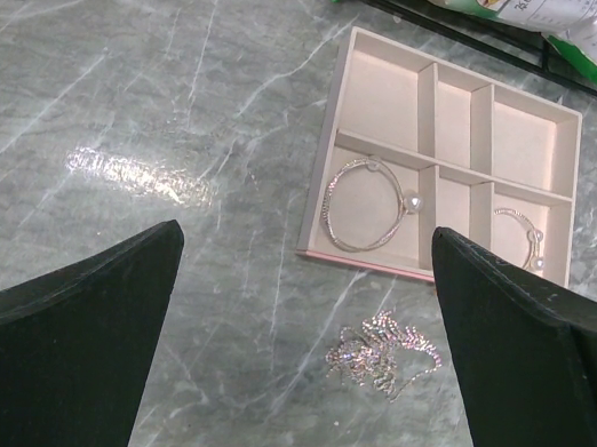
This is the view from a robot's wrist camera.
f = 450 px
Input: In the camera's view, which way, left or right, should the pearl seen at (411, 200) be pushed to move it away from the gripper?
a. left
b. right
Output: b.
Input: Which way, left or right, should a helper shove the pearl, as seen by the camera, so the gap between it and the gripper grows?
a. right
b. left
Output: a.
